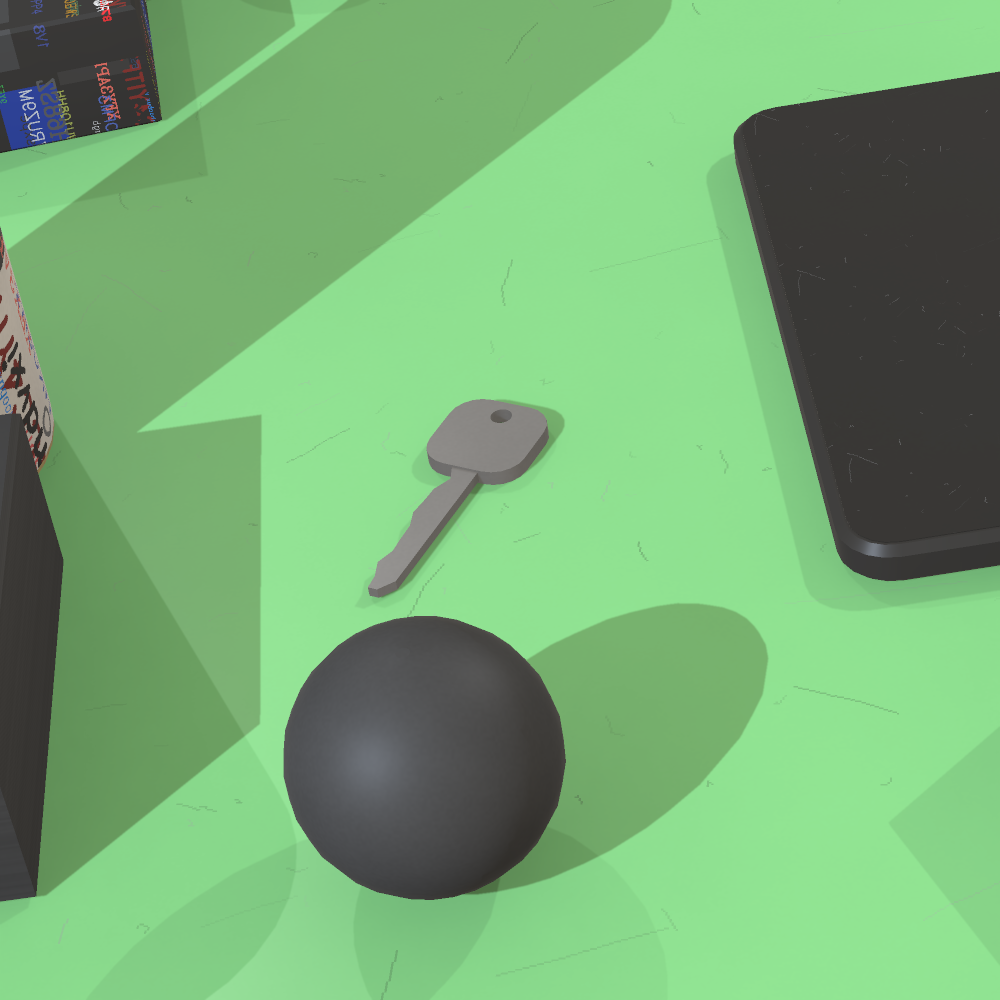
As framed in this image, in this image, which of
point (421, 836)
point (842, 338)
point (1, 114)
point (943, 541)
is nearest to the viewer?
point (421, 836)

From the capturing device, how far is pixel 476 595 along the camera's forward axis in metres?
0.531

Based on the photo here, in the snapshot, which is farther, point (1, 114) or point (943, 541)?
point (1, 114)

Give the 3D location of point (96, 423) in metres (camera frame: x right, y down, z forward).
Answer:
(-0.076, -0.014, 0.584)

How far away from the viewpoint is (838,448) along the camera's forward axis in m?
0.535

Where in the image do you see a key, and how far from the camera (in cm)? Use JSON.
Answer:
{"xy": [468, 463], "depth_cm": 55.4}

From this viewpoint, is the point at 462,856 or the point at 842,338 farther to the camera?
the point at 842,338

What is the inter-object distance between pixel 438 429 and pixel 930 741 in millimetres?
120

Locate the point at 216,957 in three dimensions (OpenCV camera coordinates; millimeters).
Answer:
(-43, 70, 473)

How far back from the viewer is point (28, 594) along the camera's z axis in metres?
0.515

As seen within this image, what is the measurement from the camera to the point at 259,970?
1.541 feet

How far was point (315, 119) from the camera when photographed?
25.91 inches

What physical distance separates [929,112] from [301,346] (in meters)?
0.133

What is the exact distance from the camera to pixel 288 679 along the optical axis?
52.0 cm

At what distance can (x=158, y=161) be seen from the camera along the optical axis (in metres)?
0.653

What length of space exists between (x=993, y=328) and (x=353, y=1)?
0.202 m

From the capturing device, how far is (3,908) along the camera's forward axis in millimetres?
487

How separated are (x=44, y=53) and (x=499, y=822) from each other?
0.855ft
